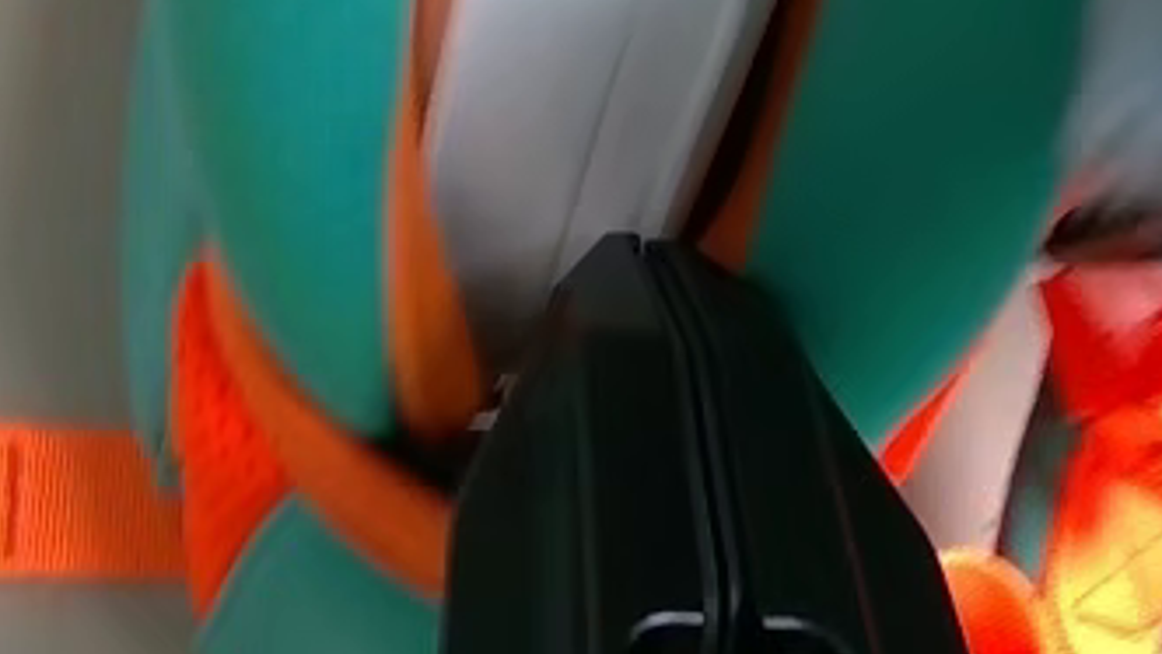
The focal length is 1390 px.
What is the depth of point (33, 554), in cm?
22.2
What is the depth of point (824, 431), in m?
0.096
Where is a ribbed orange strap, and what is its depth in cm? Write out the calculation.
Location: (12, 501)
Edges: (42, 428), (42, 578)
Span in the image = 578 - 428 = 150 px
Physical span: about 2.5 cm
Distance = focal length * physical span / span in the image = 1390 * 2.5 / 150 = 23.2 cm
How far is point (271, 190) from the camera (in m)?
0.108
